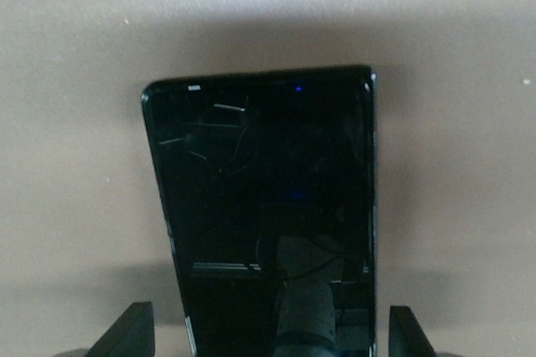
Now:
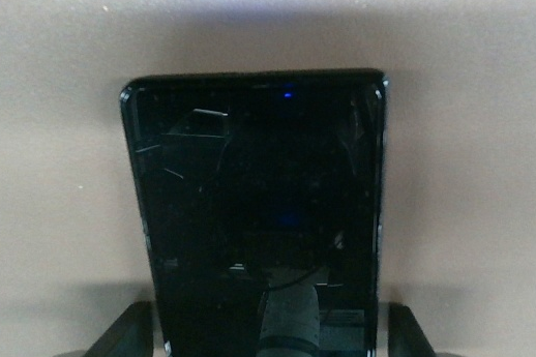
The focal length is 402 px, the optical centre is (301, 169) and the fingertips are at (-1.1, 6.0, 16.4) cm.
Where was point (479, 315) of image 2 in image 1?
[473, 289]
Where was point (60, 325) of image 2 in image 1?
[90, 308]
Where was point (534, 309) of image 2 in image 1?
[525, 283]
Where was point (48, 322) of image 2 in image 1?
[80, 304]
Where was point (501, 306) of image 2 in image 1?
[493, 281]
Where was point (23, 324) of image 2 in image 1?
[58, 306]
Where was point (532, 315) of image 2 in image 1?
[523, 288]
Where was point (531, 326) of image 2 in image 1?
[522, 300]
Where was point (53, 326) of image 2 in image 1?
[84, 308]
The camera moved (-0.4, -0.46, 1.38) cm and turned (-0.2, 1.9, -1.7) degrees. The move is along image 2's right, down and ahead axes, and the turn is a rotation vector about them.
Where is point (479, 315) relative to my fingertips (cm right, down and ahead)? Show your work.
Same point in image 1: (473, 289)
Lens distortion: small
Corrected for the turn = (473, 289) rotated by (0.2, -1.9, 1.7) degrees = (454, 291)
Disparity in x = 454 - 479 = -25 px
Pixels from centre = 454 - 301 = 153 px
Depth = (focal length * move right - pixels from centre * move ahead) / disparity = (402 * (-0.4) - 153 * 1.38) / (-25) = (-160.8 - 211.14) / (-25) = -371.94 / (-25) = 14.9 cm
Right of the camera = (x - centre x) * depth / focal length = (479 - 301) * 14.9 / 402 = 6.6 cm
Down from the camera = (y - centre y) * depth / focal length = (315 - 169) * 14.9 / 402 = 5.4 cm
Offset = (right, down, depth) - fingertips = (6.6, 5.4, 14.9) - (-1.1, 6.0, 16.4) = (7.7, -0.6, -1.5) cm
Is that point where the fingertips would close? no
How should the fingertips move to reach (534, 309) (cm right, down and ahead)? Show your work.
Same point in image 1: (525, 283)
Lens distortion: small
Corrected for the turn = (525, 283) rotated by (0.2, -1.9, 1.7) degrees = (504, 286)
Disparity in x = 504 - 534 = -30 px
Pixels from centre = 504 - 301 = 203 px
Depth = (focal length * move right - pixels from centre * move ahead) / disparity = (402 * (-0.4) - 203 * 1.38) / (-30) = (-160.8 - 280.14) / (-30) = -440.94 / (-30) = 14.7 cm
Right of the camera = (x - centre x) * depth / focal length = (534 - 301) * 14.7 / 402 = 8.5 cm
Down from the camera = (y - centre y) * depth / focal length = (309 - 169) * 14.7 / 402 = 5.1 cm
Offset = (right, down, depth) - fingertips = (8.5, 5.1, 14.7) - (-1.1, 6.0, 16.4) = (9.6, -0.9, -1.7) cm
Is that point where the fingertips would close? no
